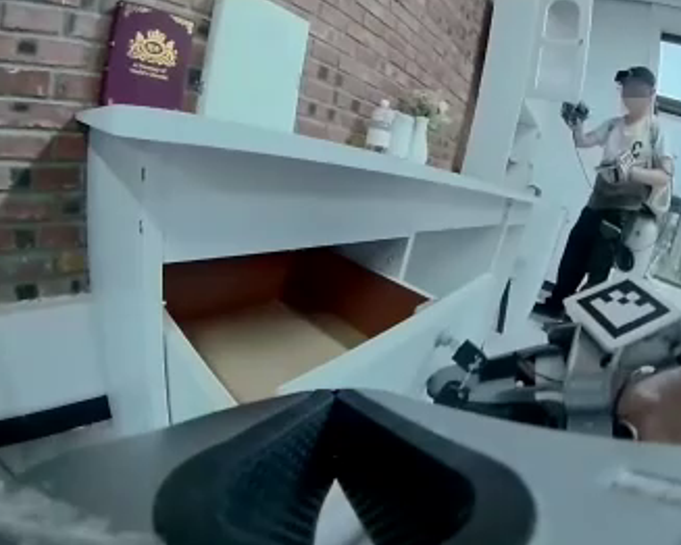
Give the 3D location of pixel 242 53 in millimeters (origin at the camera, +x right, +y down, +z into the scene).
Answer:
(-214, -479, 567)

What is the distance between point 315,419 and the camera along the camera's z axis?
99 millimetres

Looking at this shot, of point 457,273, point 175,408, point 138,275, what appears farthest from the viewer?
point 457,273

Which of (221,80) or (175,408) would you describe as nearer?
(175,408)

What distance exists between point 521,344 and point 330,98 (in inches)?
61.02

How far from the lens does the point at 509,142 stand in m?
1.47

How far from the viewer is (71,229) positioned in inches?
20.34

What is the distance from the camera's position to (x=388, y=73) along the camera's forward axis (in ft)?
3.36

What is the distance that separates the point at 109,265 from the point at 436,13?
1537mm

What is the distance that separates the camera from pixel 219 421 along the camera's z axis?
0.09 m

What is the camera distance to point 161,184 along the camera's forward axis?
15.9 centimetres

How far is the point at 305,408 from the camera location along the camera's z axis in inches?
3.92

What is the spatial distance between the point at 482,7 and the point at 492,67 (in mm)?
386

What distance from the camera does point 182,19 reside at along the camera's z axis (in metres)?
0.46

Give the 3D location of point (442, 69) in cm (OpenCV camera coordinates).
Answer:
(49.9, -95.5, 127.2)

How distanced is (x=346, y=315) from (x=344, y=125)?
29.82 inches

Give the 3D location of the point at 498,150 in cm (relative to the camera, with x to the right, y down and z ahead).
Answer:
(86.3, -63.9, 151.6)

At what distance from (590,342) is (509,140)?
1659mm

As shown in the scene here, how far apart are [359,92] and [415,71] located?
38.3cm

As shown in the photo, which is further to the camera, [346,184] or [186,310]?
[186,310]

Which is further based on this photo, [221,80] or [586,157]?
[586,157]

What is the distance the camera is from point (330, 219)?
0.28m

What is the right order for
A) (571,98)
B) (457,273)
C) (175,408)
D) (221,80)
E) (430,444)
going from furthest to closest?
(571,98) > (457,273) > (221,80) > (175,408) > (430,444)
